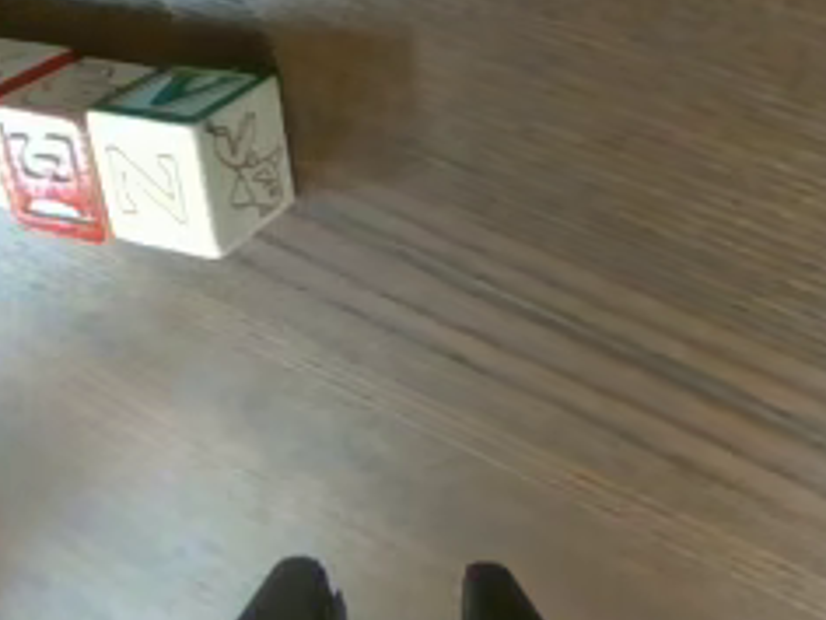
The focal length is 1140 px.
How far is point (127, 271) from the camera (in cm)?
29.9
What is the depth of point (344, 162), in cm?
24.3
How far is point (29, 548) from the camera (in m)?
0.40
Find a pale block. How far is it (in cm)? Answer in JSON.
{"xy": [190, 134], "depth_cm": 22.0}
